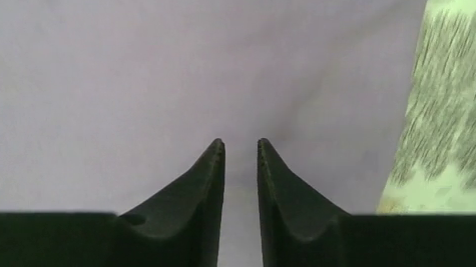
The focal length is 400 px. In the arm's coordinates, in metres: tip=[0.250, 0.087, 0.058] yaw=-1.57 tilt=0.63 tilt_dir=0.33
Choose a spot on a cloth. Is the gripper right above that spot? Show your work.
Cloth: pixel (133, 8)
Where the gripper would land: (266, 106)
Gap right in the picture ≈ -0.069 m
Gap up in the picture ≈ 0.047 m
Picture right, in the arm's axes = (cos(yaw), sin(yaw)) = (cos(-1.57), sin(-1.57)) = (0.001, -1.000)
Picture up, in the arm's axes = (-sin(yaw), cos(yaw)) = (1.000, 0.001)
Move = gap right · picture right + gap up · picture up = -0.069 · (0.001, -1.000) + 0.047 · (1.000, 0.001) = (0.047, 0.069) m
Target = tip + move = (0.250, 0.087) + (0.047, 0.069) = (0.297, 0.156) m
Length of the move = √(0.047² + 0.069²) = 0.083 m
Lined up (within 0.02 m)? 0.083 ≥ 0.02, so no
